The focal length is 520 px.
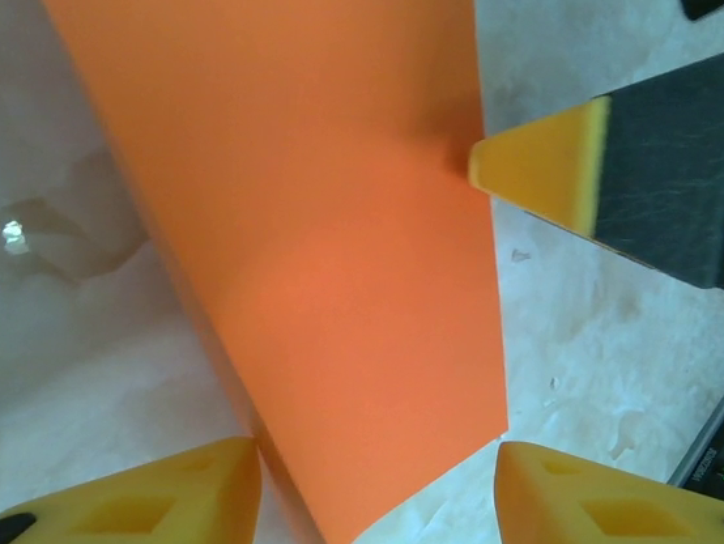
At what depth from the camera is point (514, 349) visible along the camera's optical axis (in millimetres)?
225

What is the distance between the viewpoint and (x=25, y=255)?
109 millimetres

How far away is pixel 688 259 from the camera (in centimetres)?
12.0

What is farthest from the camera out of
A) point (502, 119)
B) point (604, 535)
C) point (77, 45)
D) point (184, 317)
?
point (502, 119)

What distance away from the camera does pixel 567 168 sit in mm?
120

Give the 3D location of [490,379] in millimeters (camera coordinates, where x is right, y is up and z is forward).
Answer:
(54, -45, 213)

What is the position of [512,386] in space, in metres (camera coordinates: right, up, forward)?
(0.067, -0.051, 0.226)

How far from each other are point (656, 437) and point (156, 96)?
1.200ft

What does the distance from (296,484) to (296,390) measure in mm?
29

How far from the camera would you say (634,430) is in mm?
316

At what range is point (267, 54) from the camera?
5.34 inches

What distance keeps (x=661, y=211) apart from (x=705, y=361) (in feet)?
1.161

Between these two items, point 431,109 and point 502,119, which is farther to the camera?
point 502,119

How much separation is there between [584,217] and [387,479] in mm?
111

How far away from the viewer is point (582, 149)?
4.62 inches

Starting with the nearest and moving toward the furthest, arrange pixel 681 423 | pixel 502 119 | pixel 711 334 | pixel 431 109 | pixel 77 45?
1. pixel 77 45
2. pixel 431 109
3. pixel 502 119
4. pixel 681 423
5. pixel 711 334

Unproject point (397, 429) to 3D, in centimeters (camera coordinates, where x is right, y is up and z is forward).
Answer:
(1.3, -5.5, 17.9)

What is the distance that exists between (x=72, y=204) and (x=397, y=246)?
3.75 inches

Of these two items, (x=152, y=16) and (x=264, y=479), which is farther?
(x=264, y=479)

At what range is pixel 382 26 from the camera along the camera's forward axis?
0.160m

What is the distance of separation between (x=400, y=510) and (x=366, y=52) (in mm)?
157

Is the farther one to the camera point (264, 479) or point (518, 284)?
point (518, 284)

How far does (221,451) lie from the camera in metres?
0.083
